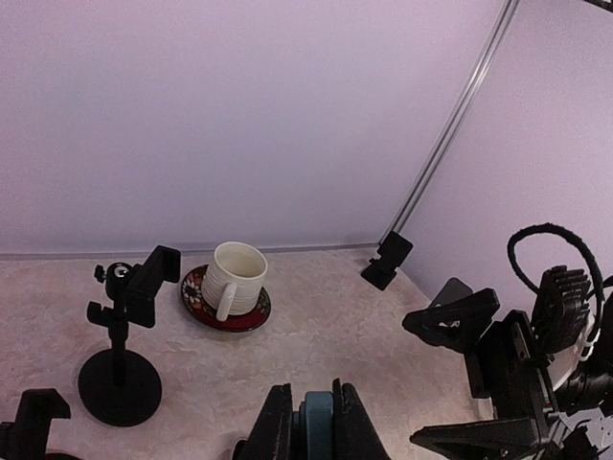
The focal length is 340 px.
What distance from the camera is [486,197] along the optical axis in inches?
31.77

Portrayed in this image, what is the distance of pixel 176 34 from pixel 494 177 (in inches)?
31.06

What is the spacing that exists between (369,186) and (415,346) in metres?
0.41

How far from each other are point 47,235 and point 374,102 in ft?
2.29

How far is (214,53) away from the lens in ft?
1.51

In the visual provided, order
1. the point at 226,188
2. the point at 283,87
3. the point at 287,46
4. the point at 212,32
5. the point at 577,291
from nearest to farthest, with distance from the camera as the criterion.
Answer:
the point at 577,291
the point at 212,32
the point at 287,46
the point at 283,87
the point at 226,188

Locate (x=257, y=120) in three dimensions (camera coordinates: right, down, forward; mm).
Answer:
(-89, -195, 575)

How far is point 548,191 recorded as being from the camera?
2.201ft

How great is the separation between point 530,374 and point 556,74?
812 millimetres

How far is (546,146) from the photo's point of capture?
0.67m

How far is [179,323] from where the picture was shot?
495 mm

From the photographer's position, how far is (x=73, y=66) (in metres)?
0.35

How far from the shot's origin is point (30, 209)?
0.43m

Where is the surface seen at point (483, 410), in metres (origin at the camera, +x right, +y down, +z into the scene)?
(0.338, 0.347, 0.527)

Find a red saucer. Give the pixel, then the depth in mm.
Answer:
[247, 322], 533 mm

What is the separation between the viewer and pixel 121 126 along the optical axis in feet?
1.48

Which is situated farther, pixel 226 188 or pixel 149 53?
pixel 226 188

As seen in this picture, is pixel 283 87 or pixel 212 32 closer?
pixel 212 32
